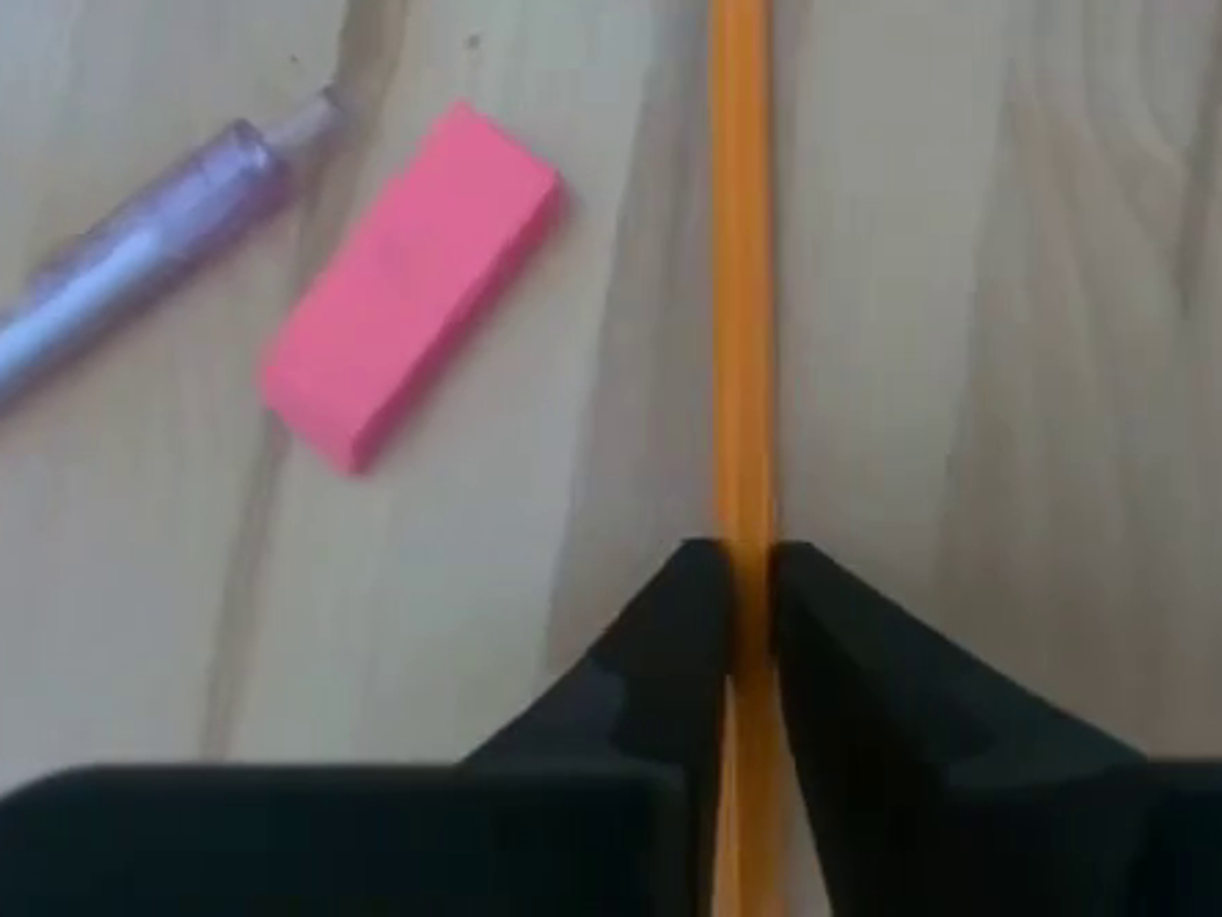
To grasp the pink eraser at pixel x=408, y=287, what opening width is needed, in meters?
Answer: 0.021 m
I'd like the distance from the camera to the yellow pencil at pixel x=738, y=257. Use meters.
Answer: 0.109 m
From this vantage point, how far off is the purple pen at pixel x=34, y=340, in meters?
Answer: 0.125 m
What does the pink eraser at pixel x=408, y=287 measure lengthwise, in meters?
Answer: 0.049 m
